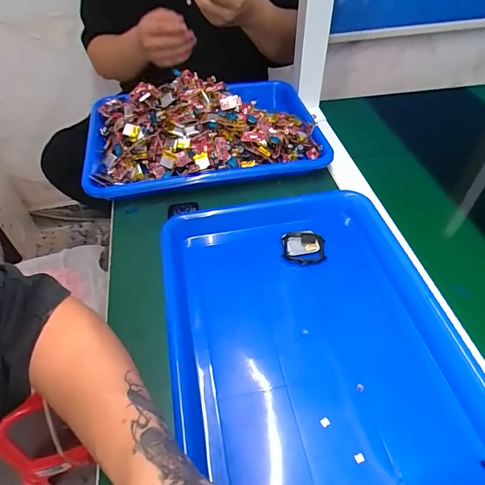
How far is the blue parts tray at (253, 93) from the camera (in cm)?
55.1
